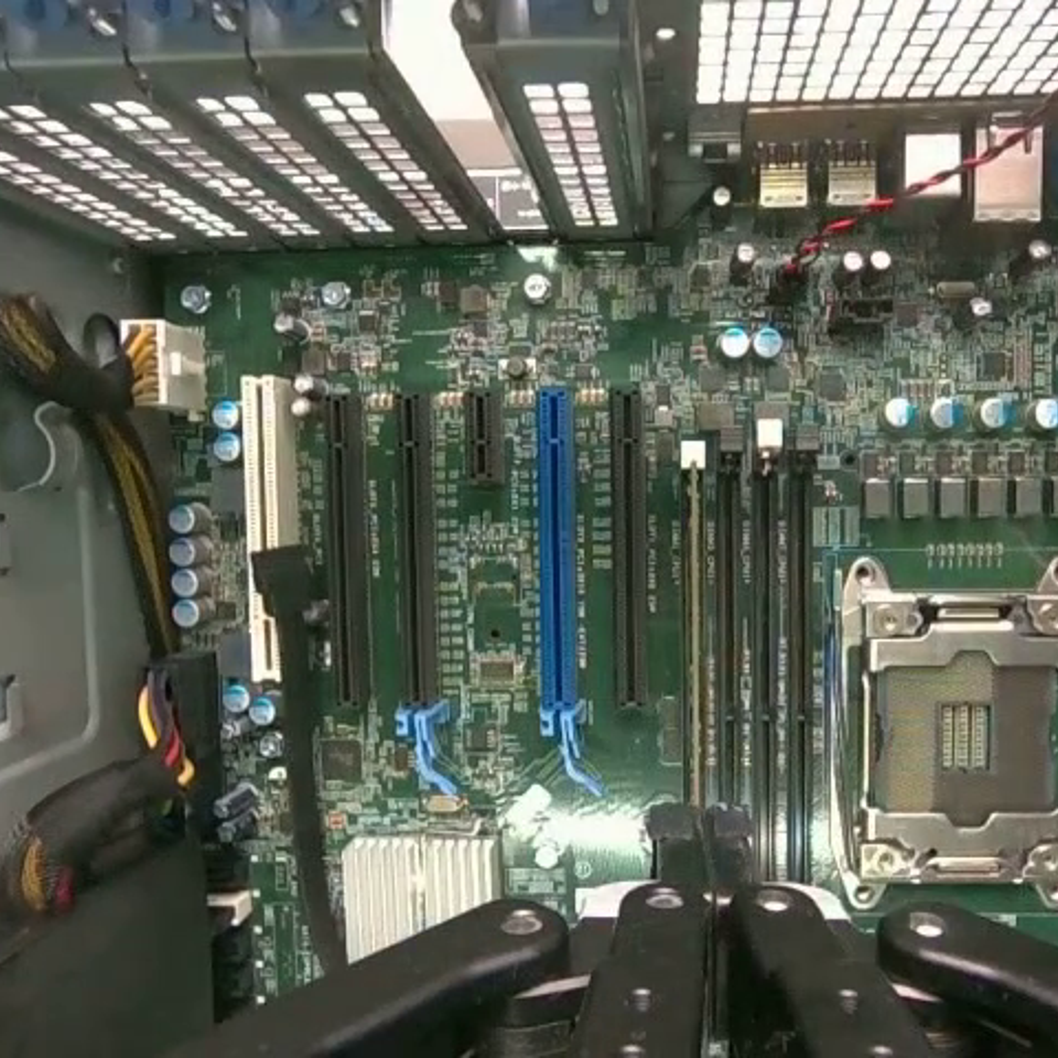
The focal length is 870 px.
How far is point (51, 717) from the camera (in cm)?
21.7
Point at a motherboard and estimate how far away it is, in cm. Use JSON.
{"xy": [702, 519], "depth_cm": 24.8}
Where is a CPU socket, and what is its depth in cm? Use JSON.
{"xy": [966, 715], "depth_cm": 24.8}
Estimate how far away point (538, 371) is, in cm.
25.0
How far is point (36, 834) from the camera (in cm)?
19.1
